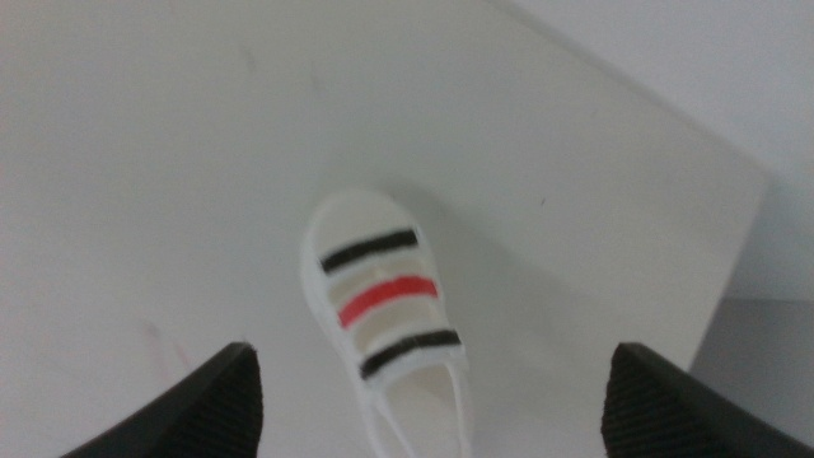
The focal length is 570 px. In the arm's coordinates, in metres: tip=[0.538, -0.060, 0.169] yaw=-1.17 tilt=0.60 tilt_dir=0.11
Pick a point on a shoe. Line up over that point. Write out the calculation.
Shoe: at (384, 312)
Going straight down, the gripper lands at: (369, 376)
Error right in the image ≈ 0.005 m
Error up in the image ≈ 0.024 m
Image right, in the arm's axes = (cos(yaw), sin(yaw)) = (cos(-1.17), sin(-1.17)) = (0.390, -0.921)
Image up, in the arm's axes = (-sin(yaw), cos(yaw)) = (0.921, 0.390)
Move = error right × image right + error up × image up = 0.005 × (0.390, -0.921) + 0.024 × (0.921, 0.390) = (0.024, 0.005) m
New position = tip + move = (0.538, -0.060) + (0.024, 0.005) = (0.562, -0.055) m
Length of the move = √(0.024² + 0.005²) = 0.025 m
Already lined up (within 0.02 m)? 0.025 ≥ 0.02, so no
